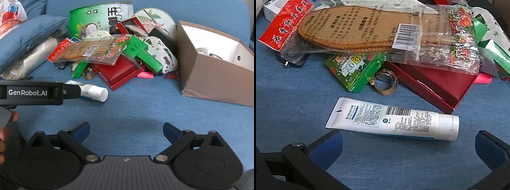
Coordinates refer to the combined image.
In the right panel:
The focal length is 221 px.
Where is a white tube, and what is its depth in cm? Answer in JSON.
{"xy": [394, 120], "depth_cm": 22.9}
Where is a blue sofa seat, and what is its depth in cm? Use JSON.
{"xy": [272, 98], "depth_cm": 23.5}
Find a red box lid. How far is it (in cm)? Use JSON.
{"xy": [435, 83], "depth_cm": 24.8}
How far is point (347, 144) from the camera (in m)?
0.21
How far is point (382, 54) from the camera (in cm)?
24.1
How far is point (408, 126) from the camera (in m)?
0.22
